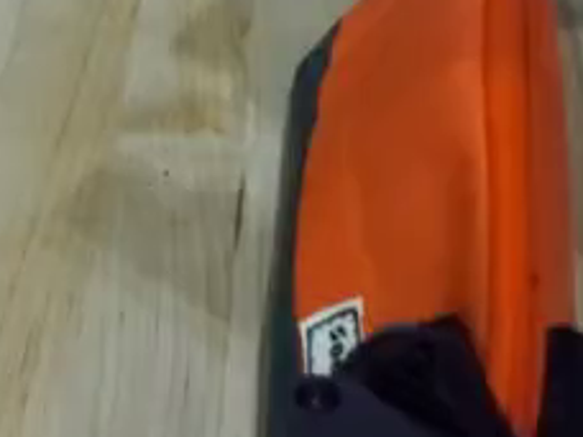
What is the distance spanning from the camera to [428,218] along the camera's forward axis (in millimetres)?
225

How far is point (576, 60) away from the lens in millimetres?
387

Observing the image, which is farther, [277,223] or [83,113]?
[83,113]

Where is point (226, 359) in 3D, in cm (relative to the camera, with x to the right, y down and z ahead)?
(-2.0, 4.3, 28.2)

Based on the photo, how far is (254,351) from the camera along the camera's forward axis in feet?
0.934

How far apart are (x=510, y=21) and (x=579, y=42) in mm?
167

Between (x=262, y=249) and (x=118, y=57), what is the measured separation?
105mm

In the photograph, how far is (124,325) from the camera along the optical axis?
0.937 ft

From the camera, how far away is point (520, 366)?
0.201 m

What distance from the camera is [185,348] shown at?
11.13 inches

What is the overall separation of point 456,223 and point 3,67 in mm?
205

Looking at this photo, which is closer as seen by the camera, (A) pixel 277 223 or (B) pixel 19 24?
(A) pixel 277 223

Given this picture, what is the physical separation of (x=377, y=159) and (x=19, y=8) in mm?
194

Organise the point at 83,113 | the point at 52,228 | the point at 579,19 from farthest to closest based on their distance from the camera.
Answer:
the point at 579,19 → the point at 83,113 → the point at 52,228

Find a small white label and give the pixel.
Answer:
[328,341]

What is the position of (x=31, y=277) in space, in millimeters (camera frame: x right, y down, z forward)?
(-83, 19, 293)

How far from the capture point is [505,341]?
202 millimetres

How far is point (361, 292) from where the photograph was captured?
0.778ft
